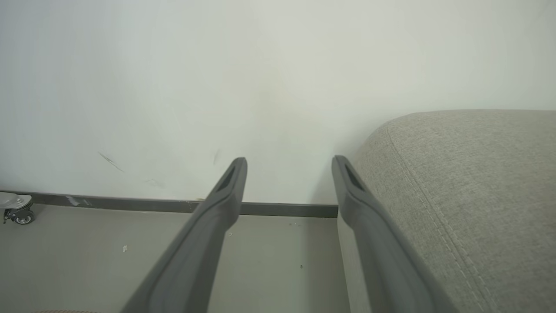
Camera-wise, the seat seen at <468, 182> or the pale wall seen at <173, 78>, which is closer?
The seat.

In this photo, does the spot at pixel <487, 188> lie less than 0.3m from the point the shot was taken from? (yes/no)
Yes.

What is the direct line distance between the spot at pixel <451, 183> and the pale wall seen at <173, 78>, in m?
Around 0.386m.

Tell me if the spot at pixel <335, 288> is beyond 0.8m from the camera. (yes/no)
No.

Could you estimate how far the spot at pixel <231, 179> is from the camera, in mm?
91mm from the camera.

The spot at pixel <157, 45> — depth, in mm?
About 316mm from the camera.

